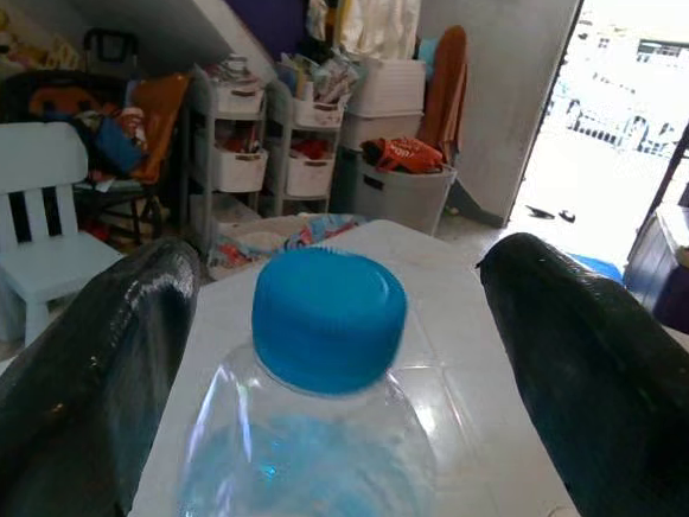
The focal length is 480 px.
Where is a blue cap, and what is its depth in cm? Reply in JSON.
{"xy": [330, 317], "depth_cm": 7.7}
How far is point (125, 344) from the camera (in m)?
0.068
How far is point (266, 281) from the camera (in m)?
0.087
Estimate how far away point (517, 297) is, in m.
0.088
